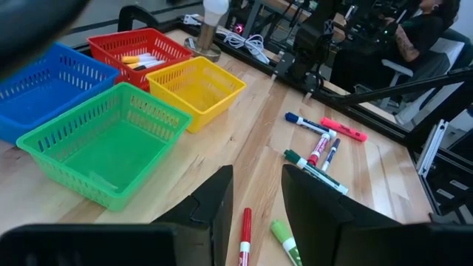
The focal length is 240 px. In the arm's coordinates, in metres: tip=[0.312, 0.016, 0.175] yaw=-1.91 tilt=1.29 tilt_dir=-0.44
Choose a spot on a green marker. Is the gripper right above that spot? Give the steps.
Green marker: pixel (284, 240)
Spot straight below the gripper: below the image
Error right in the image ≈ 0.108 m
Error up in the image ≈ 0.082 m
Image right, in the arm's axes = (cos(yaw), sin(yaw)) = (cos(-1.91), sin(-1.91)) = (-0.333, -0.943)
Image up, in the arm's axes = (-sin(yaw), cos(yaw)) = (0.943, -0.333)
Move = error right * image right + error up * image up = 0.108 * (-0.333, -0.943) + 0.082 * (0.943, -0.333) = (0.041, -0.129) m
New position = tip + move = (0.312, 0.016) + (0.041, -0.129) = (0.353, -0.113) m
Distance to move = sqrt(0.041^2 + (-0.129)^2) = 0.135 m
Lined up (within 0.02 m)? 0.135 >= 0.02, so no
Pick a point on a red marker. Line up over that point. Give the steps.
Red marker: pixel (245, 236)
Spot straight below the gripper: below the image
Error right in the image ≈ 0.057 m
Error up in the image ≈ 0.077 m
Image right, in the arm's axes = (cos(yaw), sin(yaw)) = (cos(-1.91), sin(-1.91)) = (-0.333, -0.943)
Image up, in the arm's axes = (-sin(yaw), cos(yaw)) = (0.943, -0.333)
Move = error right * image right + error up * image up = 0.057 * (-0.333, -0.943) + 0.077 * (0.943, -0.333) = (0.054, -0.079) m
New position = tip + move = (0.312, 0.016) + (0.054, -0.079) = (0.366, -0.063) m
Distance to move = sqrt(0.054^2 + (-0.079)^2) = 0.096 m
Lined up to begin with (within 0.02 m)? 0.096 >= 0.02, so no
